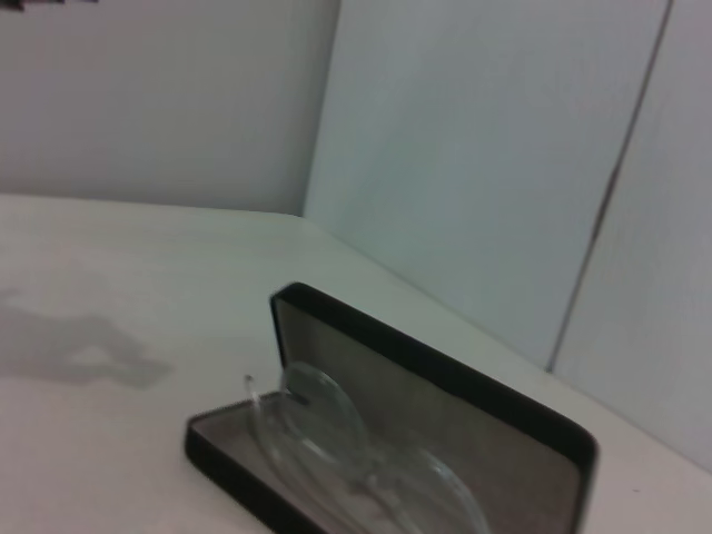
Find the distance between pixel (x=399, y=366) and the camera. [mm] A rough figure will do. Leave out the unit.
274
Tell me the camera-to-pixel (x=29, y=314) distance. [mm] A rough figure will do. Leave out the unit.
406
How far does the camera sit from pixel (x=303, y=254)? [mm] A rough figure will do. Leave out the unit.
670
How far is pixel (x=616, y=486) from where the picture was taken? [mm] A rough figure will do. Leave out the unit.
363
